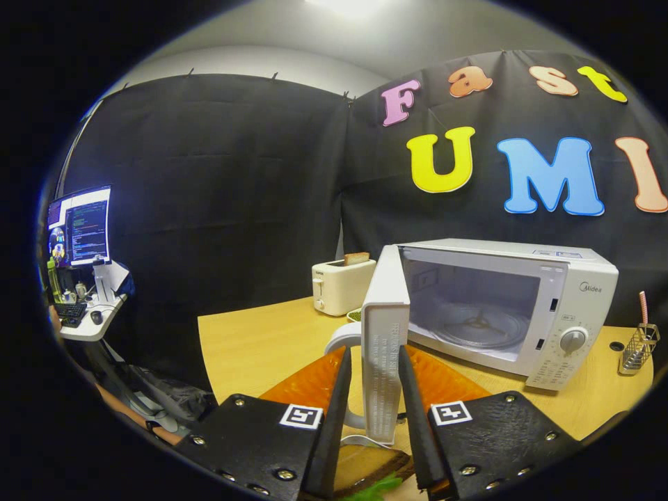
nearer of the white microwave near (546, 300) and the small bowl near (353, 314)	the white microwave
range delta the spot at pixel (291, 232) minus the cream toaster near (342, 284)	541mm
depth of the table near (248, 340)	492mm
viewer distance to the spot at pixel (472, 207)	670mm
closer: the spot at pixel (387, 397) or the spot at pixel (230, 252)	the spot at pixel (387, 397)
